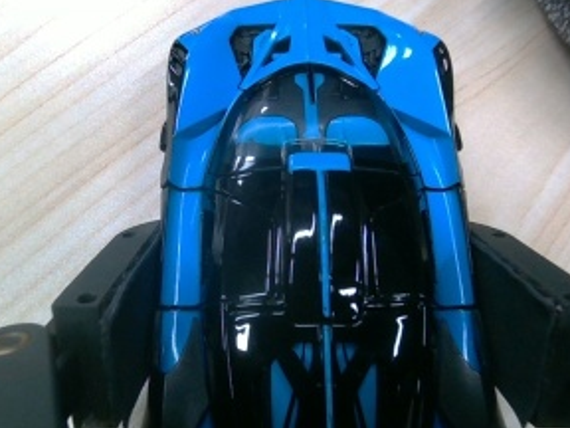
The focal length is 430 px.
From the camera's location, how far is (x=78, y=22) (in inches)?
5.25

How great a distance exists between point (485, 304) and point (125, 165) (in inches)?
3.72

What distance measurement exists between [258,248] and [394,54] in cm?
5.1

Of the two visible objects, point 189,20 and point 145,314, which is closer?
point 145,314

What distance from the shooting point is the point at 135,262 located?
0.07m

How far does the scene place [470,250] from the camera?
0.269ft

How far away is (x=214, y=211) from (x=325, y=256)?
0.075 feet

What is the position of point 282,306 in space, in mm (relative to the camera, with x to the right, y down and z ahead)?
(-1, 16, 73)

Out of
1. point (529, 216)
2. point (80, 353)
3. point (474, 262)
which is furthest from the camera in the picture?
point (529, 216)

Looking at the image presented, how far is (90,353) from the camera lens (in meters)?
0.06

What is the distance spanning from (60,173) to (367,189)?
3.36 inches

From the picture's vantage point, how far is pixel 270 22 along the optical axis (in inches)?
3.72

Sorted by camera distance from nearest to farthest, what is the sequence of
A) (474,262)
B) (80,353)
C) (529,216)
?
(80,353) → (474,262) → (529,216)

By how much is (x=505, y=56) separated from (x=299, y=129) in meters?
0.09

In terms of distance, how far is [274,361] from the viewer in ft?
0.23

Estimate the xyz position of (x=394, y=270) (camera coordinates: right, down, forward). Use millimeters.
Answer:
(19, 10, 77)

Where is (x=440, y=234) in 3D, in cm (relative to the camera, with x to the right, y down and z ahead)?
(2.9, 0.4, 8.2)

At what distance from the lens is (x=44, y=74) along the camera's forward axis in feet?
0.41

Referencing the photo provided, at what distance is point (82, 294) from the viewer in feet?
0.21

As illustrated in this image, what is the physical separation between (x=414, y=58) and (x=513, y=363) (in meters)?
0.06

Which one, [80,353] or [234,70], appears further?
[234,70]

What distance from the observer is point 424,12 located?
0.464 ft

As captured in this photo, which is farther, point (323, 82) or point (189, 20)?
point (189, 20)
